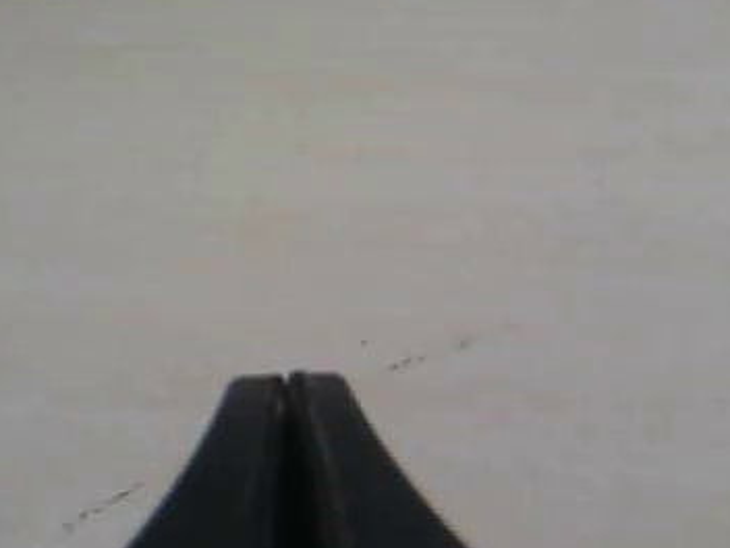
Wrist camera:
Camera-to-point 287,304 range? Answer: 0.376 meters
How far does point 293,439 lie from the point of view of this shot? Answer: 0.100 meters
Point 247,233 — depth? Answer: 0.410 meters
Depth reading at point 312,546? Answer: 0.090 meters
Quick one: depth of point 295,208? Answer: 0.424 meters
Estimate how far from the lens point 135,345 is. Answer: 0.358 meters
